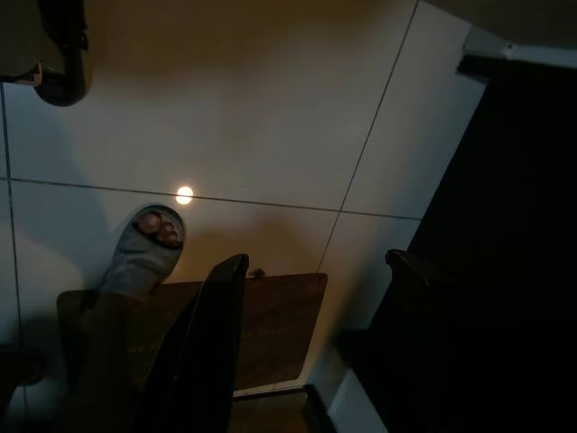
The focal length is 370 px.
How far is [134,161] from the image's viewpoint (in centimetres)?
58.5

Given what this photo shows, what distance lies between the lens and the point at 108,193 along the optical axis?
0.596 meters

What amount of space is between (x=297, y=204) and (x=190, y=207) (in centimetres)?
21.0

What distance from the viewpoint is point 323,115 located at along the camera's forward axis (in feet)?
2.145

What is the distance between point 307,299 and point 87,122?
0.588 m

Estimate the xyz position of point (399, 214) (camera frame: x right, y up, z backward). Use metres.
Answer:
(0.259, -0.009, -0.830)

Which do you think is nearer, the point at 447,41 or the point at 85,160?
the point at 85,160

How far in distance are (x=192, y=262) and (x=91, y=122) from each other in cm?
30.9

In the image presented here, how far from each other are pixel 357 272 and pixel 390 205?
7.33 inches

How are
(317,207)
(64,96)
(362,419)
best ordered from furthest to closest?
(362,419), (317,207), (64,96)

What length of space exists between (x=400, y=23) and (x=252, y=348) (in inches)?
30.04

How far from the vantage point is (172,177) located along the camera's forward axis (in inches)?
24.30

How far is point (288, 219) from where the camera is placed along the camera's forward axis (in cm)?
74.1

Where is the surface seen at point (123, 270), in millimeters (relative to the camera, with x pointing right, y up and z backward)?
(-271, -100, -601)

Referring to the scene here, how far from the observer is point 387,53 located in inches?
25.03

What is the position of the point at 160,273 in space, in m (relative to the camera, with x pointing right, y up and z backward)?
(-0.222, -0.112, -0.639)

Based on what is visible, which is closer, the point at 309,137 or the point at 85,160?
the point at 85,160

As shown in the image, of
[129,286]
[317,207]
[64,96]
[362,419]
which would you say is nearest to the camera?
[64,96]

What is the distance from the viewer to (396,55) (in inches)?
25.26

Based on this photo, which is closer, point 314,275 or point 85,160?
point 85,160

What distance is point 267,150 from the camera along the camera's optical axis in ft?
2.134

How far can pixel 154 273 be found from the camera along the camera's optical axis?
626 millimetres

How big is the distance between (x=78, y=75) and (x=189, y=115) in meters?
0.157
